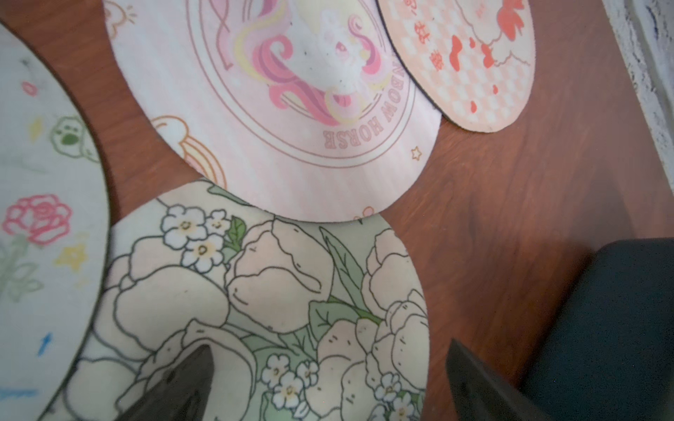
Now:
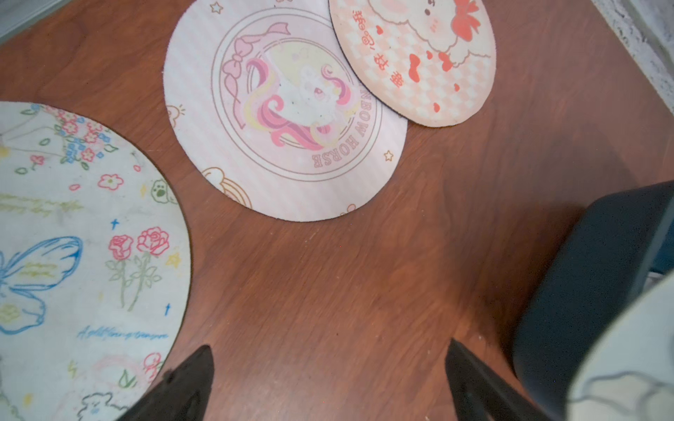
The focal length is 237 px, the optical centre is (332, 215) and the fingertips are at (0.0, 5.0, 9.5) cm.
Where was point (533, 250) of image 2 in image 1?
[546, 291]
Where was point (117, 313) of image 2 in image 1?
out of view
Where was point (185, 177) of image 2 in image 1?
[121, 123]
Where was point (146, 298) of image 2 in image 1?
[5, 320]
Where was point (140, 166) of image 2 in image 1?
[36, 86]
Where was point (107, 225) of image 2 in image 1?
out of view
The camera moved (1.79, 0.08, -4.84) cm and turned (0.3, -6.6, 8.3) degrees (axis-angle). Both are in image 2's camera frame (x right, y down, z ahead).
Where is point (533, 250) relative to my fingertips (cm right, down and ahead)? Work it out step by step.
Same point in image 1: (546, 291)
Lens distortion: small
Without the rotation = (546, 291) rotated by (-0.3, 6.6, -8.3) degrees = (612, 264)
Shift in x = 612 - 533 = 79 px
Pixels from centre = 612 - 332 = 280 px
Depth = (focal length * move right - pixels from centre * move ahead) / shift = (237 * 1.79 - 280 * (-4.84)) / 79 = (424.23 - (-1355.2)) / 79 = 1779.43 / 79 = 22.5 cm
Right of the camera: about 19.3 cm
Down from the camera: about 3.1 cm
Offset = (right, down, depth) - fingertips = (19.3, 3.1, 22.5) - (0.0, 5.0, 9.5) = (19.3, -1.9, 13.0) cm
Would closing now pinch that exact spot? no
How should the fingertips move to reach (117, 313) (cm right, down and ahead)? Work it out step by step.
Same point in image 1: out of view, so can't triangulate
Depth by eye: about 12.8 cm
Right of the camera: about -11.7 cm
Down from the camera: about 4.9 cm
Offset = (right, down, depth) - fingertips = (-11.7, 4.9, 12.8) - (0.0, 5.0, 9.5) = (-11.7, -0.1, 3.3) cm
Would closing now pinch that exact spot? no
